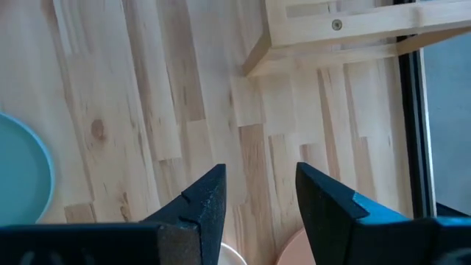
<question>depth from camera for the teal plate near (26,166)</question>
<answer>326 mm</answer>
<question>Relative to my fingertips, how far to the side is the teal plate?</question>
<answer>306 mm to the left</answer>
